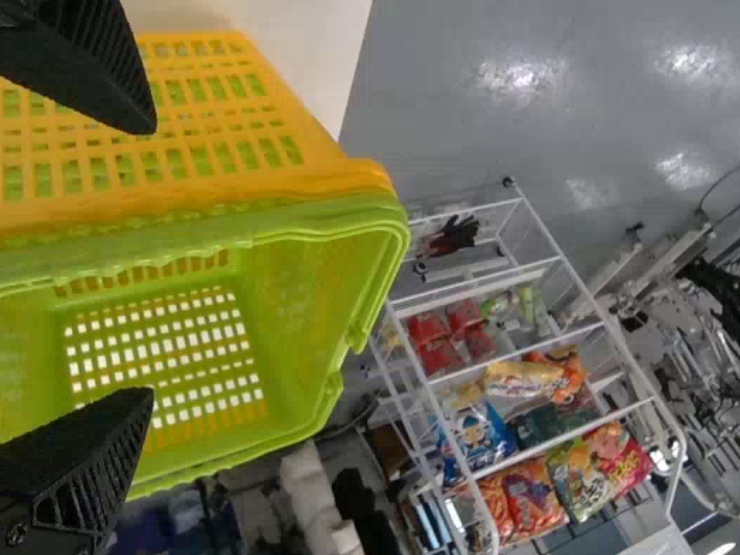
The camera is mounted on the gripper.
Where along the depth axis is the green basket at (x=329, y=230), counting from the camera?
A: 0.26 m
B: 0.54 m
C: 1.12 m
A
Along the viewing direction, how far away is the point at (x=182, y=222)?
A: 0.15 m
B: 0.24 m
C: 0.06 m
D: 0.10 m
B
What's the depth of the point at (x=154, y=538) in this frame?
A: 1.87 m
B: 3.82 m
C: 7.79 m
B
Which one is more in the foreground, the point at (x=266, y=462) or the point at (x=264, y=213)?
A: the point at (x=264, y=213)
B: the point at (x=266, y=462)
A
From the point at (x=154, y=538), how far is the point at (x=719, y=36)?
A: 34.33 m
B: 8.50 m
C: 4.23 m
D: 17.08 m
C
Between the point at (x=719, y=36) and the point at (x=639, y=160), what's closest to the camera?
A: the point at (x=719, y=36)
B: the point at (x=639, y=160)
A
